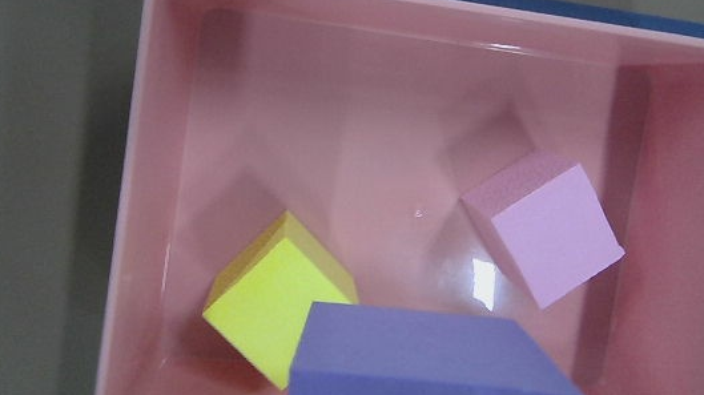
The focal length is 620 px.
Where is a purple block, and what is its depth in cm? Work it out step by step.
Location: (430, 381)
Endpoints: (290, 372), (560, 372)
Apparent size = 560 − 290 = 270 px
Physical size ≈ 5.9 cm
Depth = focal length × physical size ÷ apparent size = 620 × 5.9 ÷ 270 = 13.5 cm
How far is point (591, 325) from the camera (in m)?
0.432
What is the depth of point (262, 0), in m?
0.346
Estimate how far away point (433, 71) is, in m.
0.401
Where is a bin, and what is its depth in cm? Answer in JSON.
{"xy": [149, 205], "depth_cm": 32.3}
